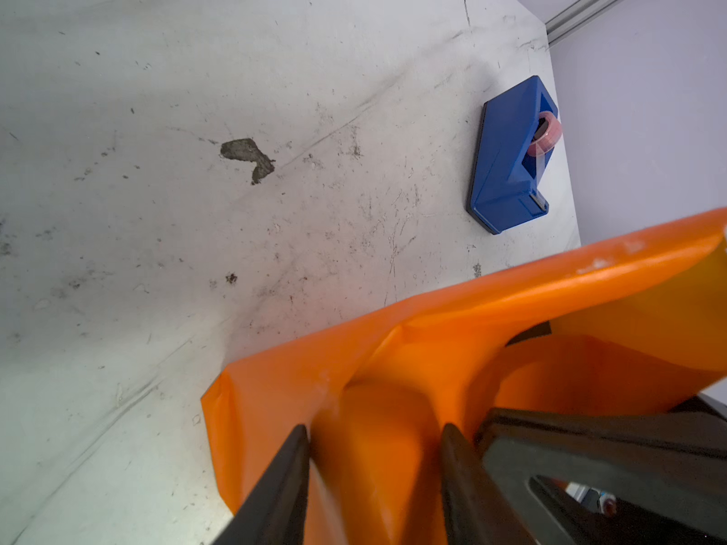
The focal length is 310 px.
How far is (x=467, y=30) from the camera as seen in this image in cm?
37.3

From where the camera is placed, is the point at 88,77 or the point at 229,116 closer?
the point at 88,77

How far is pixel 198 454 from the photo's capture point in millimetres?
168

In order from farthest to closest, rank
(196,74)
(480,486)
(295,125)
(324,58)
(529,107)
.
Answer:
(529,107), (324,58), (295,125), (196,74), (480,486)

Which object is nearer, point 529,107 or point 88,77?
point 88,77

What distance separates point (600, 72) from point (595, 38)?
2.30 inches

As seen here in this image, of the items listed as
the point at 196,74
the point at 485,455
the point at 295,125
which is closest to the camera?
the point at 485,455

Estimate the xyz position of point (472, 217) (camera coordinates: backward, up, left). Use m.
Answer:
(-0.342, 0.059, -0.124)

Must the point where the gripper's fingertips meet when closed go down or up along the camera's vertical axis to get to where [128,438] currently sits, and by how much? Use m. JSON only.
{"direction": "down", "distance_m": 0.024}

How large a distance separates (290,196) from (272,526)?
0.179 meters

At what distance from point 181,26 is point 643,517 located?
30.2 centimetres

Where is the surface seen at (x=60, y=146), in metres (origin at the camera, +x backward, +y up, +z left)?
(-0.147, 0.055, 0.140)

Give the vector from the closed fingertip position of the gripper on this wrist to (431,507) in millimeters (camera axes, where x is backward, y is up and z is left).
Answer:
(14, -8, -15)

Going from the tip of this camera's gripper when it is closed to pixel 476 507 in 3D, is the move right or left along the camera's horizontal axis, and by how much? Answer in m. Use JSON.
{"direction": "right", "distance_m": 0.020}

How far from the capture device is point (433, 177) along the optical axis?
307 mm

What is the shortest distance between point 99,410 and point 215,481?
0.218ft

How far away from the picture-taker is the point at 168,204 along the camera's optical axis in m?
0.170

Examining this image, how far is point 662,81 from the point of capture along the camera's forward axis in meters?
0.477

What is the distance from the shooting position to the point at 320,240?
223mm

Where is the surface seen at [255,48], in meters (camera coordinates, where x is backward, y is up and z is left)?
(-0.208, 0.141, 0.072)

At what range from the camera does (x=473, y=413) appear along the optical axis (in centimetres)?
10.1

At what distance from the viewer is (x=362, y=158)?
0.834 ft

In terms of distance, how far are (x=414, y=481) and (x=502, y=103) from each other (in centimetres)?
38.9

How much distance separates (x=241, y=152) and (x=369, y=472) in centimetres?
18.4

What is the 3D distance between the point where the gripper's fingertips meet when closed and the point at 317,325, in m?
0.127

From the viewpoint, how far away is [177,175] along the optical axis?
17.4 centimetres

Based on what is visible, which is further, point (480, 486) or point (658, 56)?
point (658, 56)
